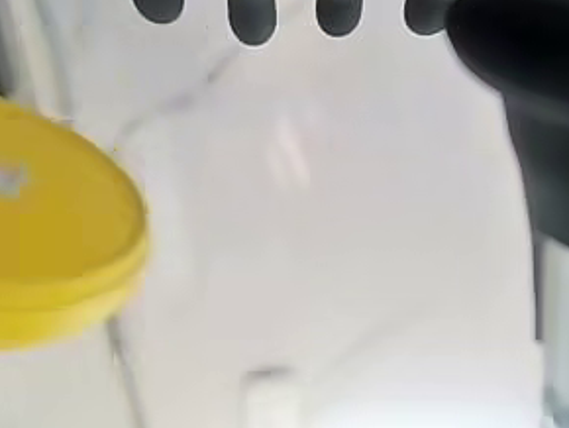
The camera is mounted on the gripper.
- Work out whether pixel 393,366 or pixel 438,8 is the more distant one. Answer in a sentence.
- Of pixel 393,366 and pixel 438,8, the more remote from the camera is pixel 393,366.
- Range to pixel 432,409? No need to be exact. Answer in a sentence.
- The distance between the lens and pixel 432,409 is 0.94 m.
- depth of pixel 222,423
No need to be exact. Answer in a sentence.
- The distance between the lens and pixel 222,423 is 0.87 m.
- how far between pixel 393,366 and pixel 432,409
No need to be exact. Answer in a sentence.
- The vector from pixel 393,366 to pixel 432,409 has a length of 0.13 m.
